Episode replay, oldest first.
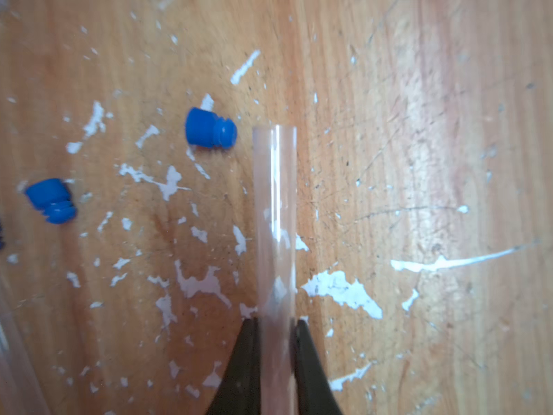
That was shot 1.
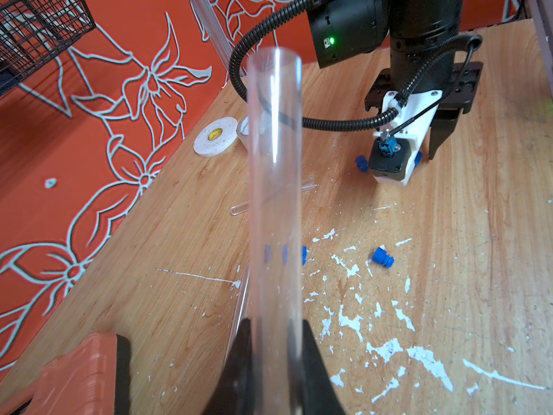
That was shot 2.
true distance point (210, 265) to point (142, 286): 13.5 cm
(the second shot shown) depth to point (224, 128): 56.6 cm
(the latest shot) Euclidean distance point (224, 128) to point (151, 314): 39.6 cm
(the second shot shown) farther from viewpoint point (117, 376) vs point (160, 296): Point (160, 296)
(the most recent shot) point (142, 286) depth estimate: 40.0 cm
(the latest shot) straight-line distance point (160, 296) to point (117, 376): 10.0 cm
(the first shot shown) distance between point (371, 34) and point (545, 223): 10.6 cm
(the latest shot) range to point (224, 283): 33.8 cm
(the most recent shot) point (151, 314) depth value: 36.0 cm
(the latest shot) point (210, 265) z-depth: 36.5 cm
